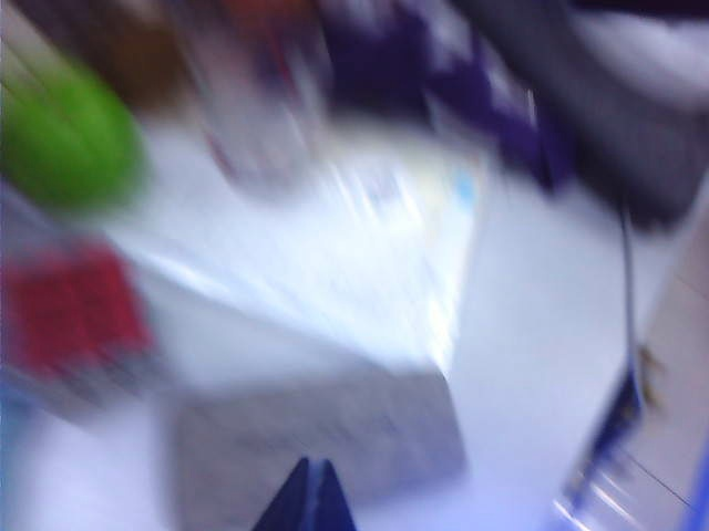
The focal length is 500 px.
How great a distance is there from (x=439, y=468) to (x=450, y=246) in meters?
0.16

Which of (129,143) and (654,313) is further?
(654,313)

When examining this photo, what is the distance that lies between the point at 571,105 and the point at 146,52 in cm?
31.8

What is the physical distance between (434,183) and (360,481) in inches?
9.06

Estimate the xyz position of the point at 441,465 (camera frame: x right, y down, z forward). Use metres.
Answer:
(0.042, 0.108, 0.273)

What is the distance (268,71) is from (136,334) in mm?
192

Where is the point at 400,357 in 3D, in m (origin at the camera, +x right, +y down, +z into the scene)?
(0.024, 0.060, 0.329)

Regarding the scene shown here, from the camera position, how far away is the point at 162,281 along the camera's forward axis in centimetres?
31.8

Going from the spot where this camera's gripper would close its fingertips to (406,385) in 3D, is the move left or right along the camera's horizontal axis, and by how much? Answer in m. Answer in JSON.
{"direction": "right", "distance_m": 0.033}

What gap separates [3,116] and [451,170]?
0.30 meters

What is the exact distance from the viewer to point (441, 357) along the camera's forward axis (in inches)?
13.23

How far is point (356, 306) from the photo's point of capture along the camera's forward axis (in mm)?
336

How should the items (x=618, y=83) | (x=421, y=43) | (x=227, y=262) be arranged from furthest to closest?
1. (x=618, y=83)
2. (x=421, y=43)
3. (x=227, y=262)

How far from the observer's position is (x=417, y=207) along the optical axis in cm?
38.1

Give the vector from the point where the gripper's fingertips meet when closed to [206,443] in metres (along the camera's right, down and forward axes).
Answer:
(-0.069, 0.050, 0.158)

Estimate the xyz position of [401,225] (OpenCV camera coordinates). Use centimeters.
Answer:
(2.8, -3.1, 37.0)

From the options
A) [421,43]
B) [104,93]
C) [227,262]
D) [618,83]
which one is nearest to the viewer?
[104,93]

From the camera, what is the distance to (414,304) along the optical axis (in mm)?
346

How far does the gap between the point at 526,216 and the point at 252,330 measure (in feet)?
0.80

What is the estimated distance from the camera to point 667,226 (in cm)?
42.9

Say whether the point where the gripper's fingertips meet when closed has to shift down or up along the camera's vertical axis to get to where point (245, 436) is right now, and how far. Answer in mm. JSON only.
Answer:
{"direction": "down", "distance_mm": 49}

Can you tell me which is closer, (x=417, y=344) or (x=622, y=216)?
(x=417, y=344)

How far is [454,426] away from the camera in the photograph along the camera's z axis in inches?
11.21

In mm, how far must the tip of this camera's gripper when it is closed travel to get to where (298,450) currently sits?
177

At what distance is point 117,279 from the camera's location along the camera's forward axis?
0.26 meters

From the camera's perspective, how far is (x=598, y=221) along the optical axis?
43.3cm

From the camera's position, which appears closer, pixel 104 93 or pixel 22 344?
pixel 22 344
